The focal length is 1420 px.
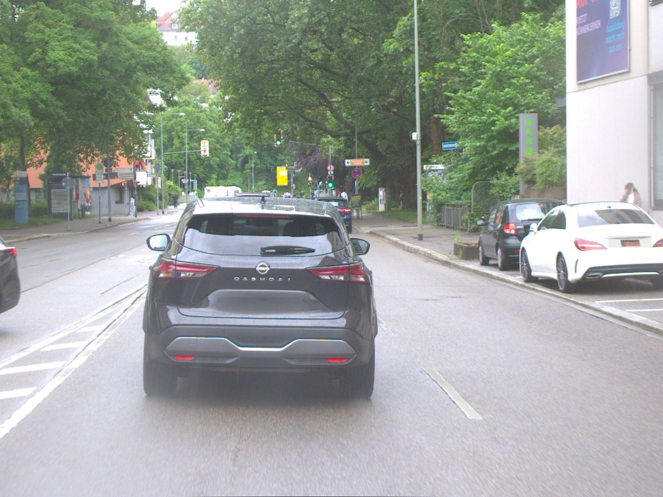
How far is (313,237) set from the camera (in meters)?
10.3

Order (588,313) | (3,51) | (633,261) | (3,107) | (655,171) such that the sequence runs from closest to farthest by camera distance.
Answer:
(588,313) < (633,261) < (655,171) < (3,107) < (3,51)

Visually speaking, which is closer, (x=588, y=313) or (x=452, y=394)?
(x=452, y=394)

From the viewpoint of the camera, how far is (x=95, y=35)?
61.3 meters

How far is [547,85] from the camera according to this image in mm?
50633

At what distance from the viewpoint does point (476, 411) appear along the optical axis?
37.8 feet

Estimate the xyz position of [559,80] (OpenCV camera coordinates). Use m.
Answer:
(8.08, -5.91, 50.56)

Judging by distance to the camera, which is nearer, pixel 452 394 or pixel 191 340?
pixel 191 340

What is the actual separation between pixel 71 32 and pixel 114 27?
6.63 feet

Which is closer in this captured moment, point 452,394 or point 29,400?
point 29,400

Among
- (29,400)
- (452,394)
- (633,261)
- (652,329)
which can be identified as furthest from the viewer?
(633,261)

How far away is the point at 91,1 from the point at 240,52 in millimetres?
15649

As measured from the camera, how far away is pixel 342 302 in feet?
33.4

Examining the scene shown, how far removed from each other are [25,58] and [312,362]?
54856 millimetres

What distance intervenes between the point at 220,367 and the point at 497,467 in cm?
211

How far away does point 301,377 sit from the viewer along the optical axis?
401 inches

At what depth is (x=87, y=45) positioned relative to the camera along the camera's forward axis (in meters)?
61.1

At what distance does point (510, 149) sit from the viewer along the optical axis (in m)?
49.8

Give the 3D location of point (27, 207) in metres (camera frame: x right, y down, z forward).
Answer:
(-15.68, -2.09, 73.04)

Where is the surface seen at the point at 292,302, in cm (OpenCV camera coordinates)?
(-28, 39, 1016)

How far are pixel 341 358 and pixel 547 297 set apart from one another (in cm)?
1279

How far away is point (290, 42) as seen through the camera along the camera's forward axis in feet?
234

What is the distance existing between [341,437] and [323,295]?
104 cm
